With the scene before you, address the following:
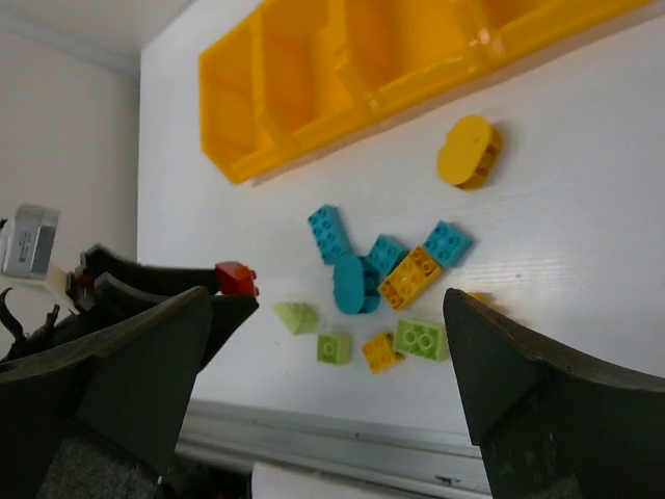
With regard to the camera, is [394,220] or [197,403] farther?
[197,403]

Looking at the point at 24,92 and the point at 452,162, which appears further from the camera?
the point at 24,92

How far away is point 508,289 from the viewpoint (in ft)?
1.14

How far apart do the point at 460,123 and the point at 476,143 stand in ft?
0.08

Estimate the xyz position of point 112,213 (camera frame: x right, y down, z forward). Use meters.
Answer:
(-0.464, -0.067, 0.819)

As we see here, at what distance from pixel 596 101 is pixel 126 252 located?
0.83m

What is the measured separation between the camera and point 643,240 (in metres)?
0.29

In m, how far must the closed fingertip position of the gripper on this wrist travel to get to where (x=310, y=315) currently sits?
0.33

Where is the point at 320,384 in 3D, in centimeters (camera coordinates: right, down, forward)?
(-2.4, 15.9, 47.0)

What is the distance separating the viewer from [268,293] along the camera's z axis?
0.54 m

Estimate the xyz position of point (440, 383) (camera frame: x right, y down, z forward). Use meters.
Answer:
(0.092, 0.128, 0.380)

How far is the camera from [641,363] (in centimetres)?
28.7

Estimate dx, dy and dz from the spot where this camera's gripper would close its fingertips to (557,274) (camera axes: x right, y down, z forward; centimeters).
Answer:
(17.9, 0.4, 17.6)

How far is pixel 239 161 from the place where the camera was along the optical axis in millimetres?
527

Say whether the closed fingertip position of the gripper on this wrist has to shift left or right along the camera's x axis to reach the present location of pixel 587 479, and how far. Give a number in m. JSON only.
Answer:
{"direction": "right", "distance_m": 0.047}

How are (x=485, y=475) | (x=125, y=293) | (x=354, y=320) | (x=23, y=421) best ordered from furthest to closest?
(x=354, y=320), (x=125, y=293), (x=485, y=475), (x=23, y=421)

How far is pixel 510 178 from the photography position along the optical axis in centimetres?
35.5

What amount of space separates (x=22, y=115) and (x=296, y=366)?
69.3 cm

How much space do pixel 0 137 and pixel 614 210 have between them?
91.1cm

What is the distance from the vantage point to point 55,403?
0.229 feet

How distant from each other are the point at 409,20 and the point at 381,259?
0.26 m

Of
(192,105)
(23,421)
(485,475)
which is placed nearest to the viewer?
(23,421)

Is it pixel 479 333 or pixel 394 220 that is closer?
pixel 479 333

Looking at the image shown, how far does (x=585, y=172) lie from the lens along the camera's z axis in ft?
1.05

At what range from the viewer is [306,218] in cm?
50.4

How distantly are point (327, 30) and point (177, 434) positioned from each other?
50.1 centimetres

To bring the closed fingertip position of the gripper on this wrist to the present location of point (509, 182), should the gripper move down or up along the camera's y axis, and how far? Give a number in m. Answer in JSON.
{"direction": "up", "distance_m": 0.075}
